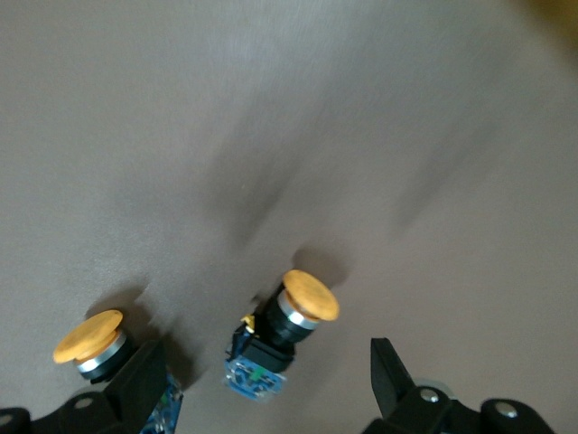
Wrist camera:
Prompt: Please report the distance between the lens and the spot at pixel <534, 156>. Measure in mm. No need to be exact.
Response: 213 mm

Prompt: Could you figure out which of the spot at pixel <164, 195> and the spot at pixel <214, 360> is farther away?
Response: the spot at pixel <214, 360>

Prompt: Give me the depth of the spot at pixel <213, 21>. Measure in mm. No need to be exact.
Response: 178 mm

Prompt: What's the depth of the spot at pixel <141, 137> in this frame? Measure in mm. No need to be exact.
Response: 190 mm

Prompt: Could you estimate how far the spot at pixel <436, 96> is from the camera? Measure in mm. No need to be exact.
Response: 198 mm

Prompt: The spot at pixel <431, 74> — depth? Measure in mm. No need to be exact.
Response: 195 mm

